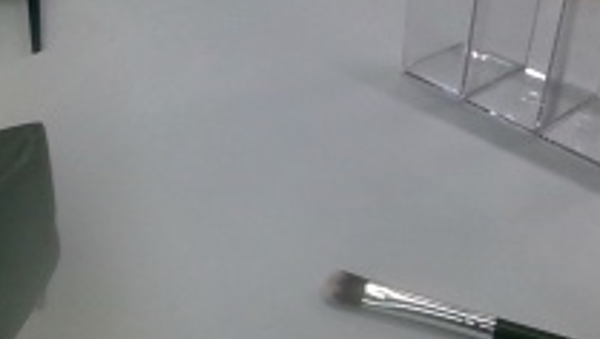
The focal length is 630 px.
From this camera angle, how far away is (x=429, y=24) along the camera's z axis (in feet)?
0.991

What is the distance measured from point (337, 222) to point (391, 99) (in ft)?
0.319

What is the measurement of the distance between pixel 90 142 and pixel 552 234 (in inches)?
7.57

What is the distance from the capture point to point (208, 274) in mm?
213

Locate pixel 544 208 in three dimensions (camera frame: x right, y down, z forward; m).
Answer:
(0.093, 0.014, 0.240)

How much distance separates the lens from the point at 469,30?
283 mm

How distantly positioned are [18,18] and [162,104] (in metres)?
0.153

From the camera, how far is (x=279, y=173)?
0.258 meters

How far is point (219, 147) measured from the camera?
0.273 m

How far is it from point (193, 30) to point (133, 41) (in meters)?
0.037

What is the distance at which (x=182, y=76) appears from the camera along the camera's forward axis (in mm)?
325

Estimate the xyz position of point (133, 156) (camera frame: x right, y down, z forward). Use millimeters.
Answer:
(-71, -6, 267)

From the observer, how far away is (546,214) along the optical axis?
23.7 cm

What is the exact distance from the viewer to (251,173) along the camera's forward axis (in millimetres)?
258

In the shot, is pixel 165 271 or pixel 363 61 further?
pixel 363 61

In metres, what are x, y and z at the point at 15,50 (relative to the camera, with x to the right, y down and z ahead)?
(-0.161, -0.068, 0.348)

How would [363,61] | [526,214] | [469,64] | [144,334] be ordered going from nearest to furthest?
[144,334], [526,214], [469,64], [363,61]

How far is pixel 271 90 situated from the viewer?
0.314 meters

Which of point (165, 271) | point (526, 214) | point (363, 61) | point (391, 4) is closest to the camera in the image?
point (165, 271)

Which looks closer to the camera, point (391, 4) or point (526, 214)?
point (526, 214)

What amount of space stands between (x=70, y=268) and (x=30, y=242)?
0.481ft

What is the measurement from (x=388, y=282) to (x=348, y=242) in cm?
2.2
